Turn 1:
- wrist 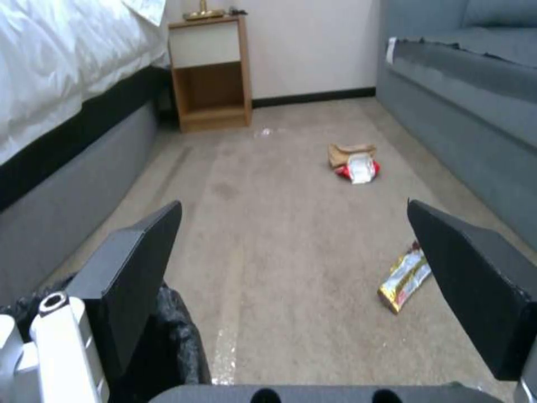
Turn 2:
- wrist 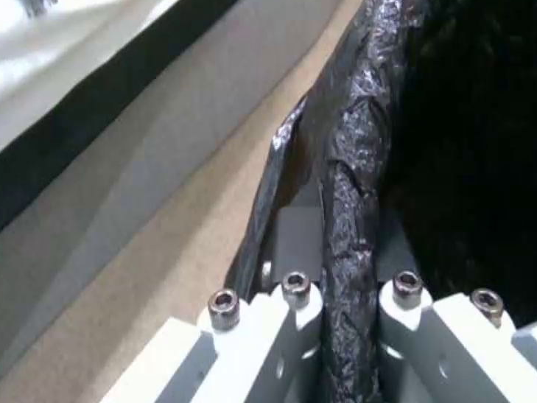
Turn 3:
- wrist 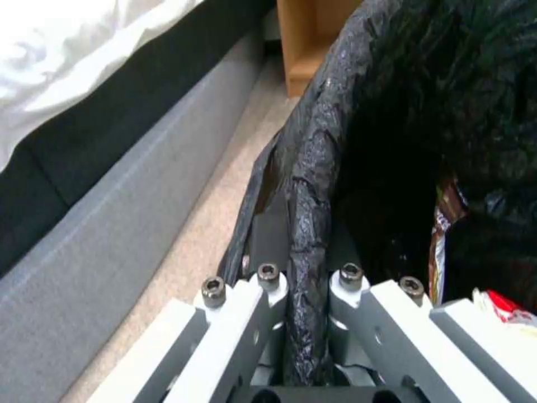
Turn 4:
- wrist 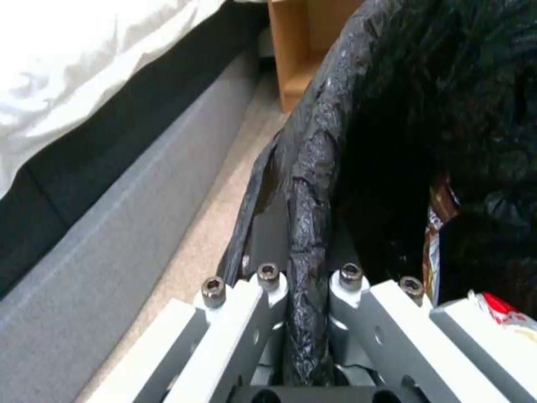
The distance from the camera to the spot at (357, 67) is 11.2 cm.
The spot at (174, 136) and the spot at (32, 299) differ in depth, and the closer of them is the spot at (32, 299).
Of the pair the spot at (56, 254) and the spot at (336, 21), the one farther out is the spot at (336, 21).
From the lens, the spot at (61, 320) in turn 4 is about 43.7 cm away.
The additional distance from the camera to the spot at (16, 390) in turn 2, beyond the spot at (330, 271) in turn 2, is 43.1 cm.
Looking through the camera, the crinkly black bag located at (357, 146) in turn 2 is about 9.9 cm away.
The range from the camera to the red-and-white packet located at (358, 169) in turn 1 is 99.7 cm.
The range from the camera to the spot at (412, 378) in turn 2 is 8.7 cm.
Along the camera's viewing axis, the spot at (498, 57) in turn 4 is 15.4 cm out.
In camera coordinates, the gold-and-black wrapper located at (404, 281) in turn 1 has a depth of 60.7 cm.
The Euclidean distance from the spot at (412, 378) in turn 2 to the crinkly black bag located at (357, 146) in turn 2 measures 4.7 cm.
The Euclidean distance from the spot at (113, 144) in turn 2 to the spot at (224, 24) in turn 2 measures 26.1 cm.
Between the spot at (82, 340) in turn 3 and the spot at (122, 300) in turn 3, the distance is 7.8 cm.
